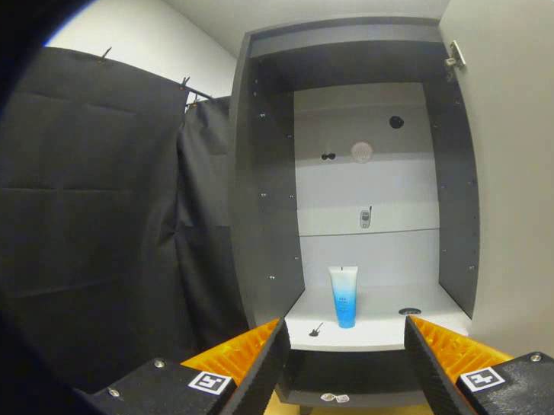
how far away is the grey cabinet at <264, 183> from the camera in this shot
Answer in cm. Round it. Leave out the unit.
45

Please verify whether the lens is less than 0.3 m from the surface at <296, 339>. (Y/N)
N

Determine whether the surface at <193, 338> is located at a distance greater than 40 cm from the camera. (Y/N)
Y

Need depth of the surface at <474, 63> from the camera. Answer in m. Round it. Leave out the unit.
0.20

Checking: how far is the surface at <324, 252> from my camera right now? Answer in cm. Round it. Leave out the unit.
59

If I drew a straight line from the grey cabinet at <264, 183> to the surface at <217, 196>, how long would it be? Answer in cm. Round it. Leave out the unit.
64

